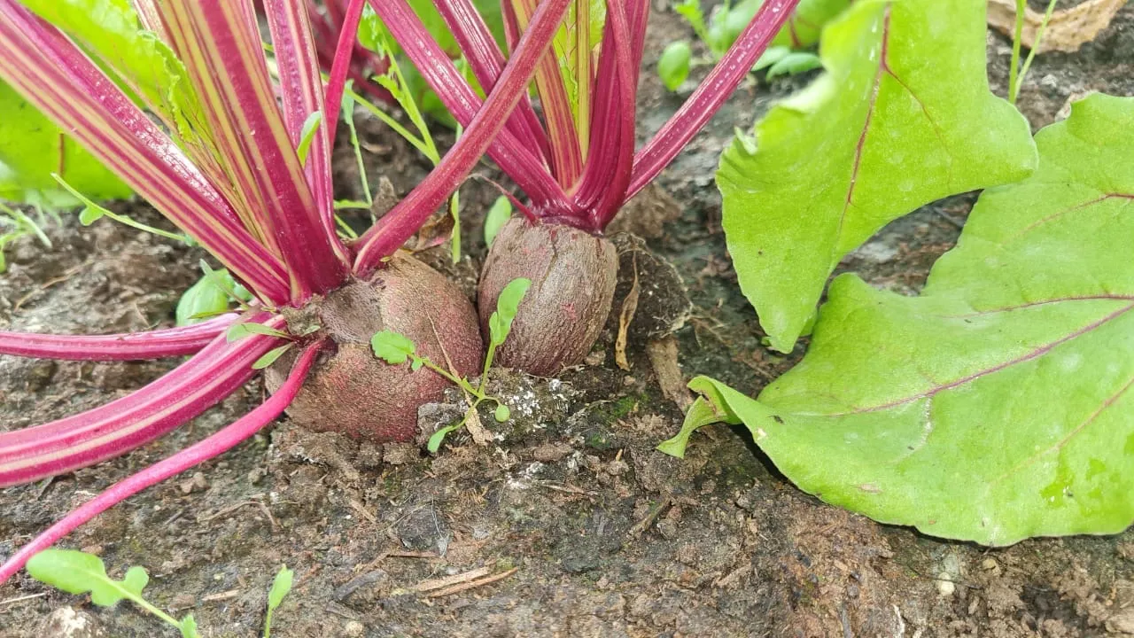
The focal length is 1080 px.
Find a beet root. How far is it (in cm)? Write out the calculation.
Pixel: (367, 376)
Edges: (294, 419), (460, 290)
Span in pixels = sqrt((460 - 294)^2 + (419 - 290)^2) = 210 px
Actual span: about 6.8 cm
Distance from the camera = focal length * actual span / span in pixels = 1080 * 6.8 / 210 = 35.0 cm
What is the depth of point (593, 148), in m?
0.367
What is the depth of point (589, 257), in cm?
36.8
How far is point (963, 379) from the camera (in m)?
0.332
